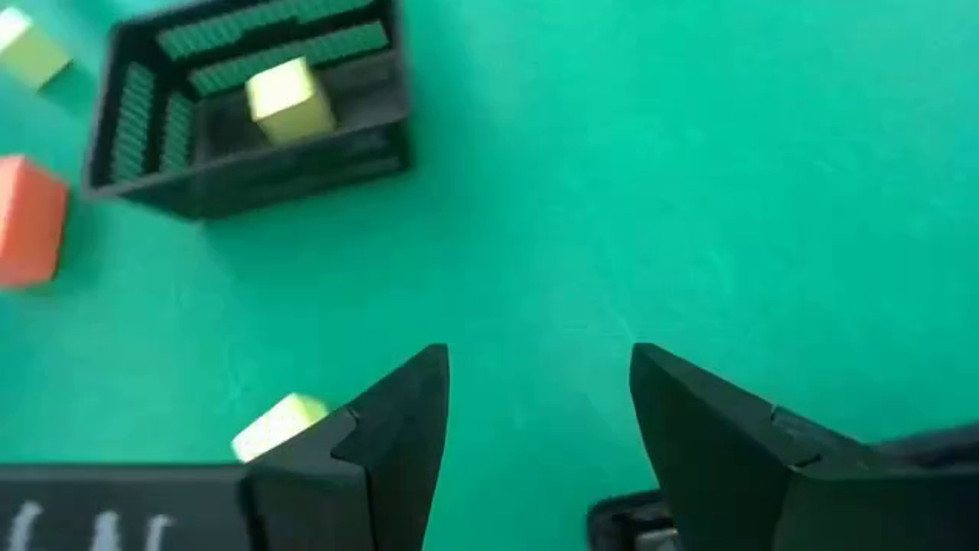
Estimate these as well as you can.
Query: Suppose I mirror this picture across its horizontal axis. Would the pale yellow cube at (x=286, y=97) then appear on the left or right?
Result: left
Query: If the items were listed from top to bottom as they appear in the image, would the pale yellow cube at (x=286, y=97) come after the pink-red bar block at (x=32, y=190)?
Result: no
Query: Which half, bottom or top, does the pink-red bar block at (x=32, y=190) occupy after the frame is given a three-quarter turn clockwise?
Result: bottom
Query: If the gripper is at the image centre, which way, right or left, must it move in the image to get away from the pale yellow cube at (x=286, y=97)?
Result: right
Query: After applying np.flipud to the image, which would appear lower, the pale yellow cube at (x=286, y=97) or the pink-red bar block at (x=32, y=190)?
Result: the pale yellow cube
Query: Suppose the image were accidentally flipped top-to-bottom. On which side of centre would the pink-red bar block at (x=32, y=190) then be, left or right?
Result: left
